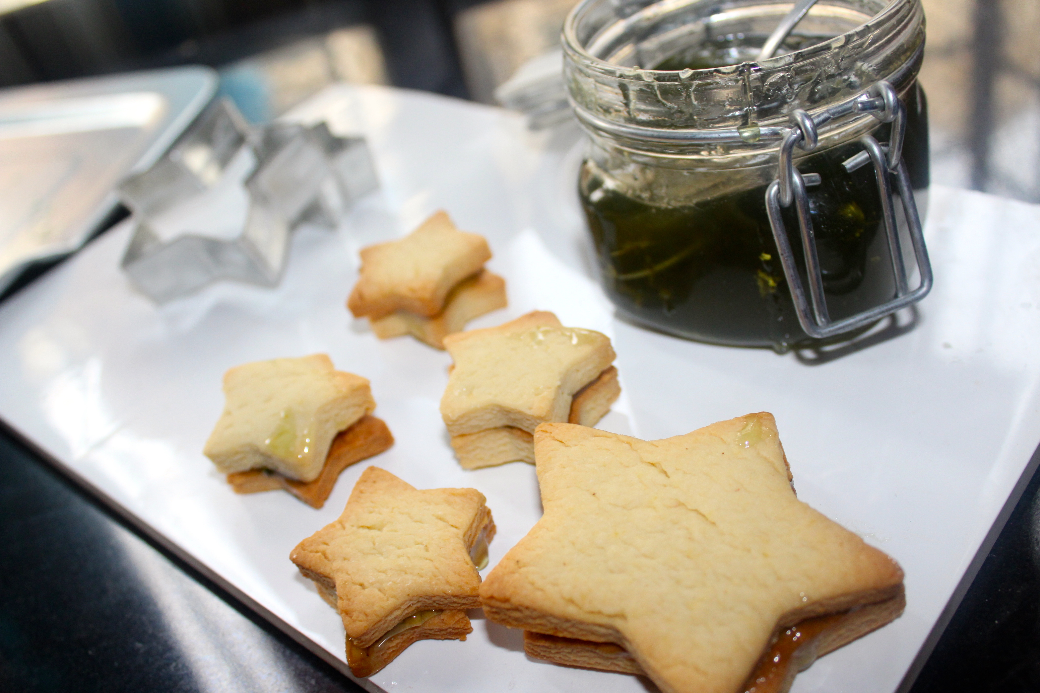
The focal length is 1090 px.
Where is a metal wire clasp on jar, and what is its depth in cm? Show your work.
Pixel: (801, 201)
Endpoints: (840, 333), (853, 99)
Apparent span = sqrt((853 - 840)^2 + (333 - 99)^2) = 234 px
Actual span: about 4.9 cm
Distance = focal length * actual span / apparent span = 1090 * 4.9 / 234 = 22.8 cm
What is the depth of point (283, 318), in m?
0.32
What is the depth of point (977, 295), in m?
0.26
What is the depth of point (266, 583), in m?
0.24
